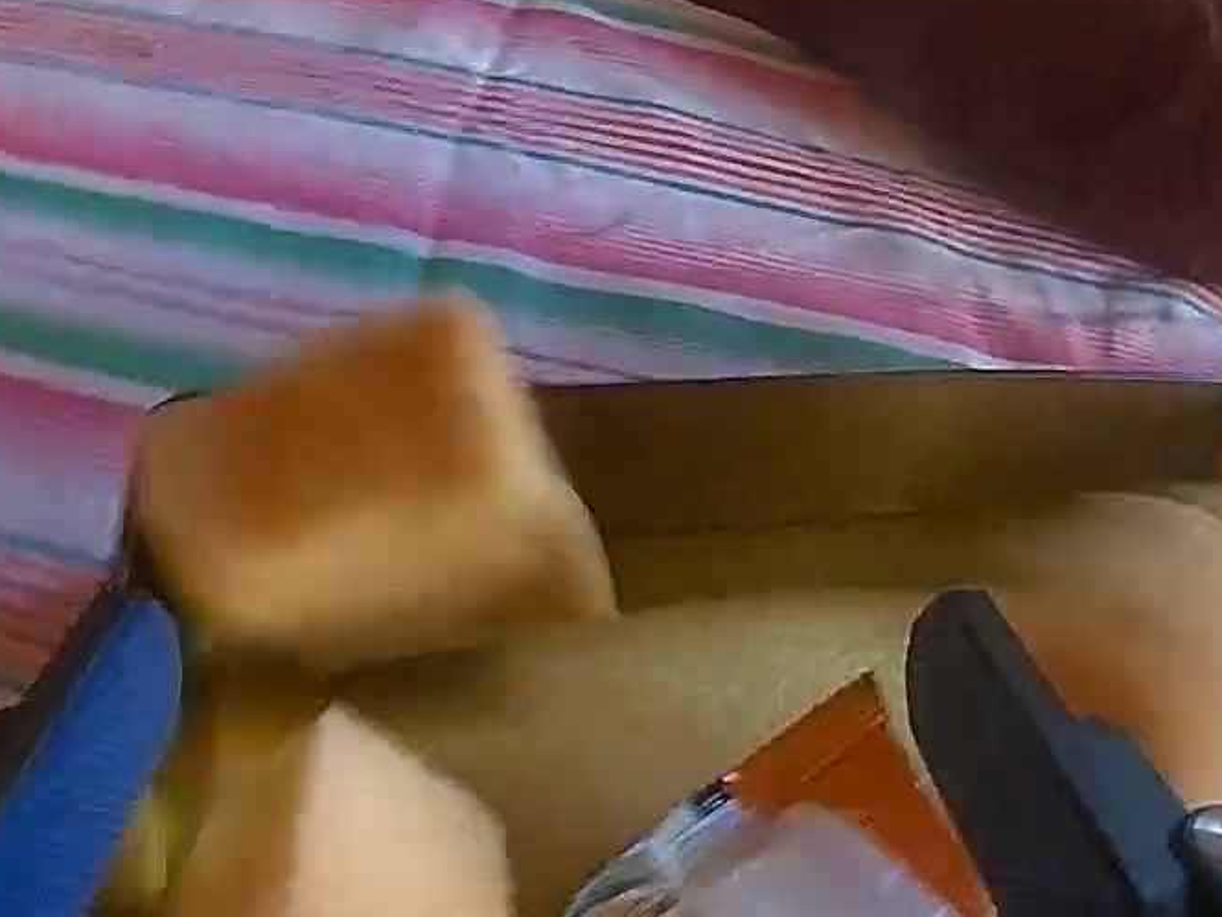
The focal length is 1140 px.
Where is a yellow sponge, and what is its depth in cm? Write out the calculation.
Position in the image: (365, 501)
Opposite edges: (156, 563), (550, 448)
Size in pixels = √((550 - 156)² + (563 - 448)²) = 410 px
Physical size ≈ 6.6 cm
Distance = focal length · physical size / size in pixels = 1140 · 6.6 / 410 = 18.4 cm
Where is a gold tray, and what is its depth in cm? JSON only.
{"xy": [917, 485], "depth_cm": 24.7}
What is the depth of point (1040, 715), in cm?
8.7
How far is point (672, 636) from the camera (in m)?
0.228
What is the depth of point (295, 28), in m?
0.345
